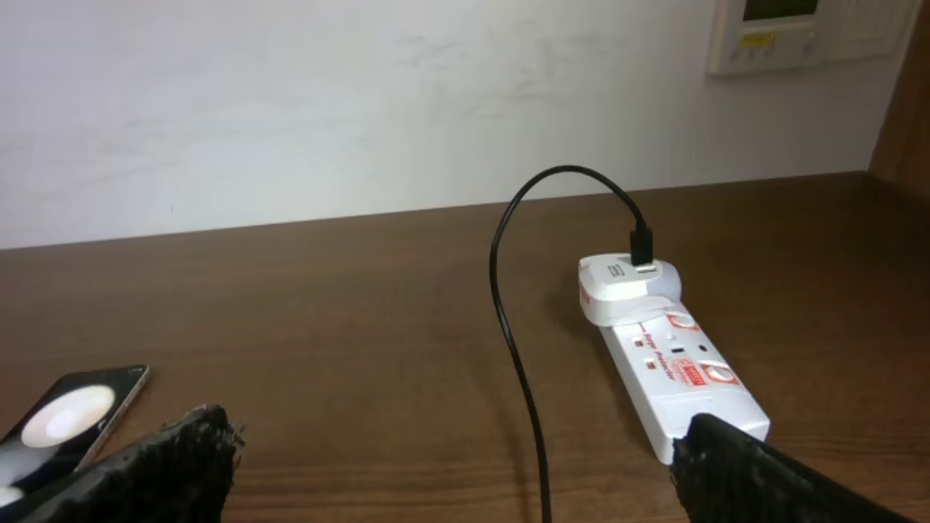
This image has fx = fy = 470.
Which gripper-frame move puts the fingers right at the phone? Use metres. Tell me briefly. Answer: 0.281 meters to the left, 0.176 meters down and 0.166 meters forward.
